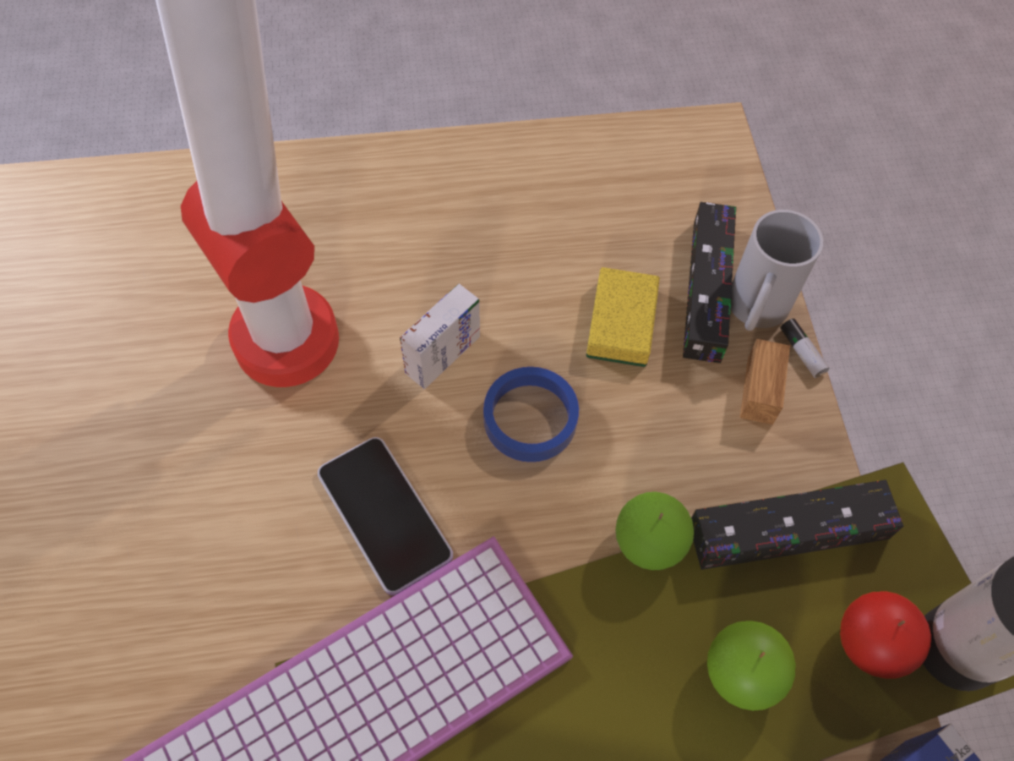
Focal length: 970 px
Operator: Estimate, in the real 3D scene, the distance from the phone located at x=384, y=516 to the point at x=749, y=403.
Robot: 37.0 centimetres.
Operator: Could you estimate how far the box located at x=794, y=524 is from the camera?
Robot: 88.9 centimetres.
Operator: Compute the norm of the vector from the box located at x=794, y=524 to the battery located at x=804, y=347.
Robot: 20.5 centimetres.
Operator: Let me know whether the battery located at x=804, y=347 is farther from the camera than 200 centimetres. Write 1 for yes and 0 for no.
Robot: 0
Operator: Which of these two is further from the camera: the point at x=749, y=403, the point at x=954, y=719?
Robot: The point at x=954, y=719.
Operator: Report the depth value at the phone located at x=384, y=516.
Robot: 91.8 centimetres.
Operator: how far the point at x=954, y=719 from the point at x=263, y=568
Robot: 121.4 centimetres.
